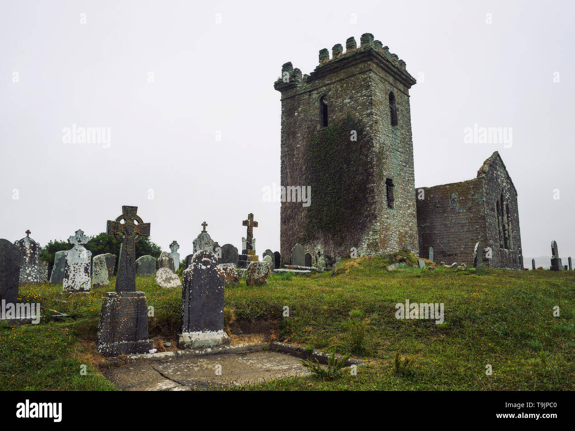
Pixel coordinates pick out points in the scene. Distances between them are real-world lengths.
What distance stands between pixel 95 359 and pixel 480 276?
11.9m

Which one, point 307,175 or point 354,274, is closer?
point 354,274

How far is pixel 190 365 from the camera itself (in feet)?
19.1

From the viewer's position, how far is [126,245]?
666 centimetres

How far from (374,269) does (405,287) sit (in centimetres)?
466

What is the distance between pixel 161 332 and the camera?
7018 millimetres

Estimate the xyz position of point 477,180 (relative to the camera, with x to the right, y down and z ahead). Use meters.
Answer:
(9.81, -1.82, 19.41)

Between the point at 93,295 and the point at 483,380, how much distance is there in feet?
27.8

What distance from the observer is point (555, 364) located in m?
4.85

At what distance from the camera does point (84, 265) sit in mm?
10487

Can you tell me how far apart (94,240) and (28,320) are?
2108cm

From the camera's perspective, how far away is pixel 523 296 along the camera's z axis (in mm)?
9052

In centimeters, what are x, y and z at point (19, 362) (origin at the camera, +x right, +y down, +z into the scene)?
(-334, 184, 467)

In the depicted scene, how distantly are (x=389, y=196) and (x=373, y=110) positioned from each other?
13.9ft

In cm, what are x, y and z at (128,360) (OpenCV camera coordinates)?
(-244, 223, 576)

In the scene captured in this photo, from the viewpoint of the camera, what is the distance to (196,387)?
440 centimetres

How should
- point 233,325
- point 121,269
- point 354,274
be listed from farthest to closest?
point 354,274
point 233,325
point 121,269

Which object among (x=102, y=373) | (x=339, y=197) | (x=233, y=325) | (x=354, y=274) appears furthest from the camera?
(x=339, y=197)

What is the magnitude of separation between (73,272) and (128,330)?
533 cm

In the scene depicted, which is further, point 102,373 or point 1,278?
point 1,278

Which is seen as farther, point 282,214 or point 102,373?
point 282,214

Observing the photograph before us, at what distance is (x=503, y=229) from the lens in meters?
21.5

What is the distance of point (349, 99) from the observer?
1890 cm
